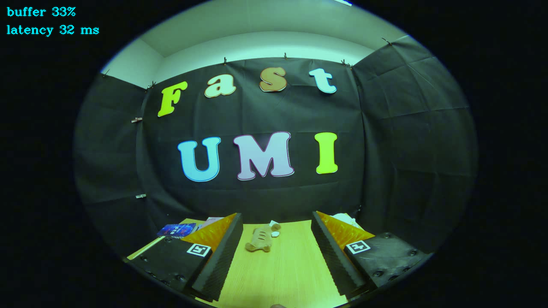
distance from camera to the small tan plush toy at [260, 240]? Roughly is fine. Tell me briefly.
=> 21 inches or so.
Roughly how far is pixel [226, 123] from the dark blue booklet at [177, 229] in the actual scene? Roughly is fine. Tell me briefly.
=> Close to 34 inches.
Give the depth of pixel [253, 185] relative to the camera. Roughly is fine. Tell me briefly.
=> 35 inches or so.
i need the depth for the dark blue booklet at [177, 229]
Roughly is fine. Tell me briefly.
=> About 23 inches from the camera.
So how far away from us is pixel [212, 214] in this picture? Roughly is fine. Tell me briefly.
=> The depth is 34 inches.
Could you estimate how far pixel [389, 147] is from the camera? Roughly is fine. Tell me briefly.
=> I'd estimate 29 inches.
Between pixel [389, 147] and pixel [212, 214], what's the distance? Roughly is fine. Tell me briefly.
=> Estimated: 54 inches.
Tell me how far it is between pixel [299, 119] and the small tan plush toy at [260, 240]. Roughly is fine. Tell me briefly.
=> approx 33 inches
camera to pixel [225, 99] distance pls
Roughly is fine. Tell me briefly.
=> 34 inches from the camera.
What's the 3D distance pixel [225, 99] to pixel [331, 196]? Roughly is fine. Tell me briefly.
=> Looks like 43 inches.
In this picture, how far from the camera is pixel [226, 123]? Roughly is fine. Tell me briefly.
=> I'd say 34 inches.
